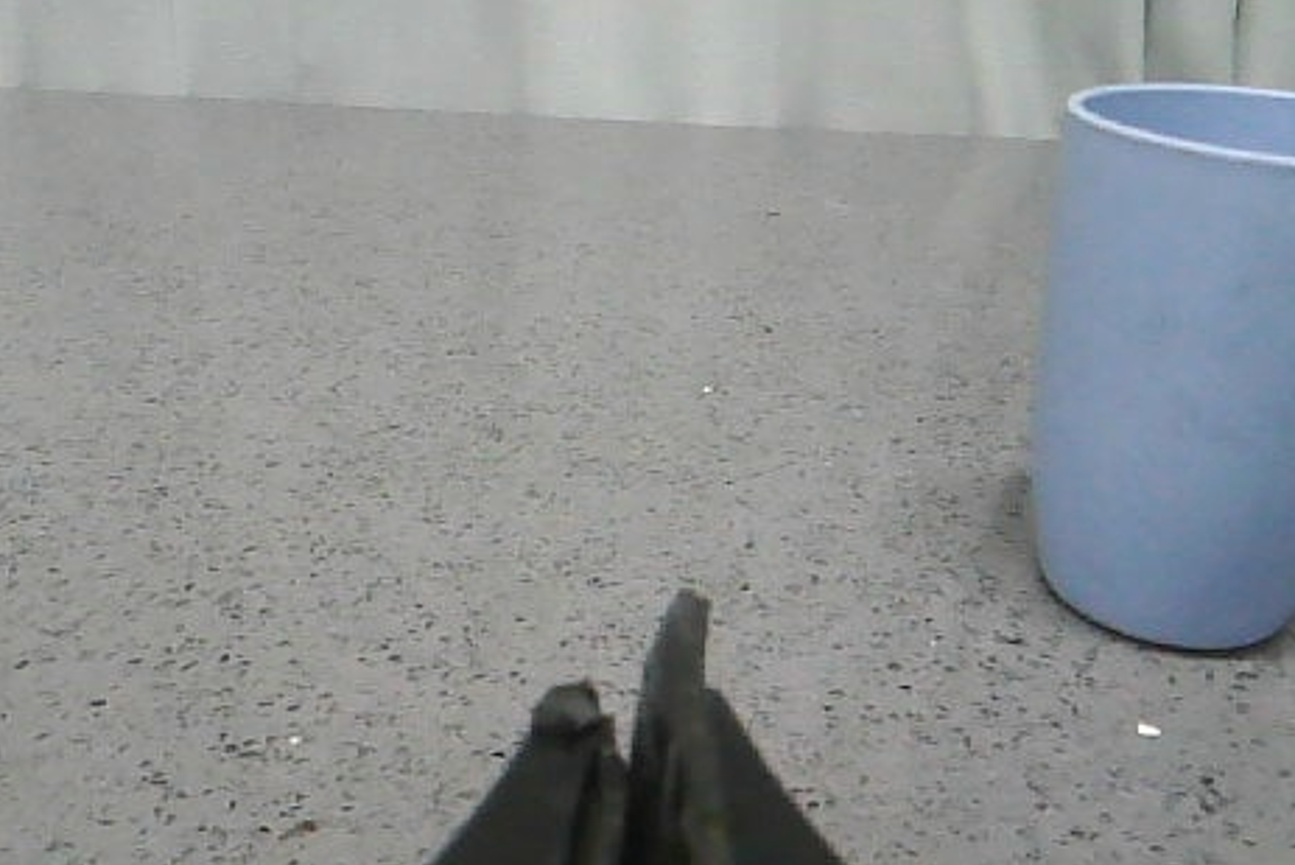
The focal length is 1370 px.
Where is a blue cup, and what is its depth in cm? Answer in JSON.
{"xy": [1257, 253], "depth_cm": 24.1}
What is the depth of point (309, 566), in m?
0.303
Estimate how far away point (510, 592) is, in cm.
29.8
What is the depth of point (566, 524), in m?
0.327
